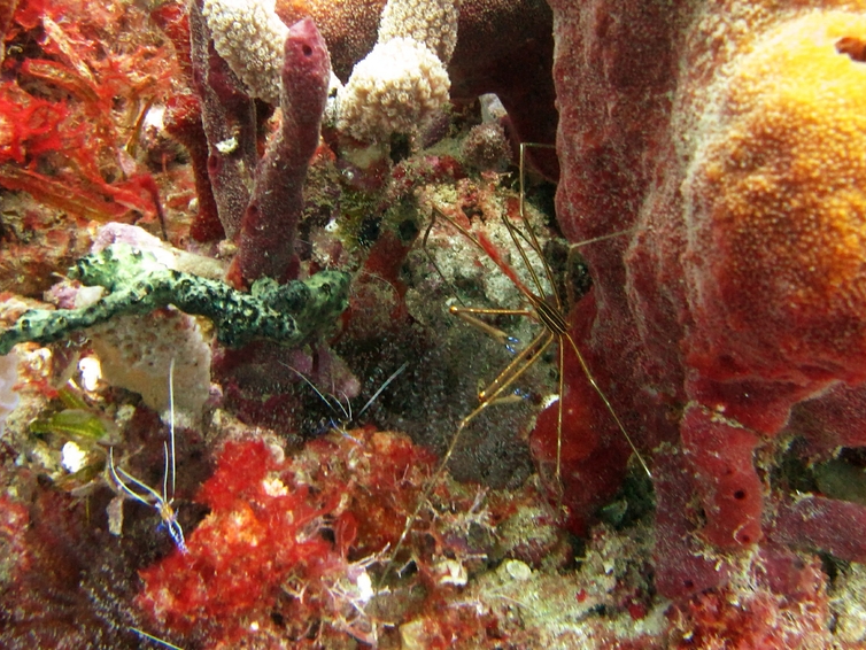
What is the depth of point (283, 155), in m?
0.222
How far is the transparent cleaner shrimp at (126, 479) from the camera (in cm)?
25.4
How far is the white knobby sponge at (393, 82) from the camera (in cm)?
23.4
